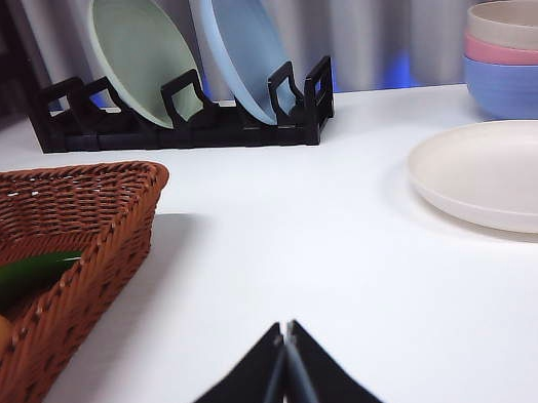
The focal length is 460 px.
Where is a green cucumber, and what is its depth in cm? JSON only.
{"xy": [13, 279], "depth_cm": 31.6}
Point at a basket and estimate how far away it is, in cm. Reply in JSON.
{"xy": [46, 220], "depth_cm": 41.3}
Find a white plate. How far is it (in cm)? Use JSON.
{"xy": [513, 174], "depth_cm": 41.8}
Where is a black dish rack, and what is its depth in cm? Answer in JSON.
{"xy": [206, 135], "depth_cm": 60.1}
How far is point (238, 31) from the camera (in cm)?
59.1
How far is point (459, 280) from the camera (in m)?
0.312
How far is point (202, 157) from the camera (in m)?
0.581
